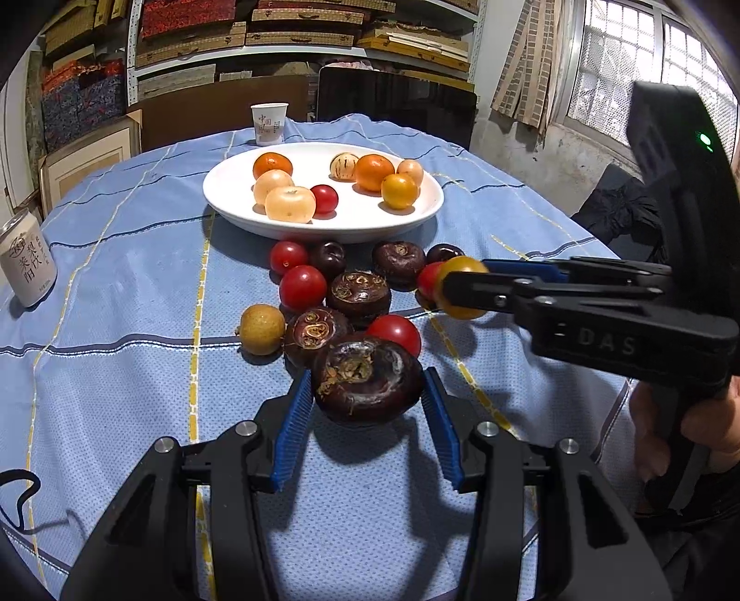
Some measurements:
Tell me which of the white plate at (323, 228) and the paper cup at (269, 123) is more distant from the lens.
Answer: the paper cup
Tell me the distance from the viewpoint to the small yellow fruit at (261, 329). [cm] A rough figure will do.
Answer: Somewhere near 14 cm.
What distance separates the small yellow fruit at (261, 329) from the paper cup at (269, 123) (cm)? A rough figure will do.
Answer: About 47 cm, straight-line.
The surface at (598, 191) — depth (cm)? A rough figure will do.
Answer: Somewhere near 87 cm.
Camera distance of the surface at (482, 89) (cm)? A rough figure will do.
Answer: 131 cm.
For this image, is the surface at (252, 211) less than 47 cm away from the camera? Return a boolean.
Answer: True
